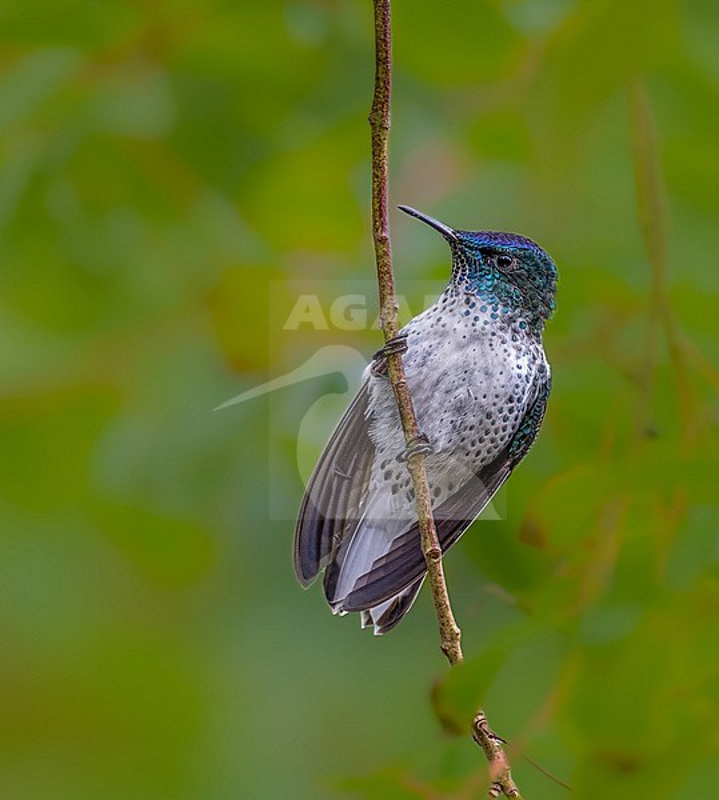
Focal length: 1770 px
From the image, the width of the hummingbird at (455, 422) is estimated at 3.5 cm.
Along the camera's viewing axis, the hummingbird at (455, 422) is 36.4 cm out.
